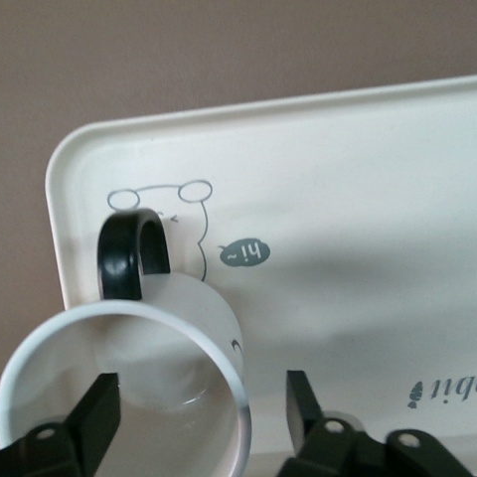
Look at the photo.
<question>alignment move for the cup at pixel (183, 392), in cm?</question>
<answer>Left 1.4 centimetres, then down 2.5 centimetres</answer>
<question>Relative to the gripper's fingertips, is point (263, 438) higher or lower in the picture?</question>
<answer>Lower</answer>
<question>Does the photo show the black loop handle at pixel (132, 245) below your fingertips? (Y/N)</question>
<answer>N</answer>
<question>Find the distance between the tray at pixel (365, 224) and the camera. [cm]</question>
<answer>21.8 centimetres</answer>
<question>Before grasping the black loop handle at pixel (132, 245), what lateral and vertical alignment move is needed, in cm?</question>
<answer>Left 2.7 centimetres, then up 6.2 centimetres</answer>
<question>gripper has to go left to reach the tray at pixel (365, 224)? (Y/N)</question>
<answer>N</answer>
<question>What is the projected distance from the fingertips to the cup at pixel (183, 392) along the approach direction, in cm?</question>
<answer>4.8 centimetres</answer>
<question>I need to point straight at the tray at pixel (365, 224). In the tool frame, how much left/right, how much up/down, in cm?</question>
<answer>Right 8.8 centimetres, then up 6.8 centimetres</answer>
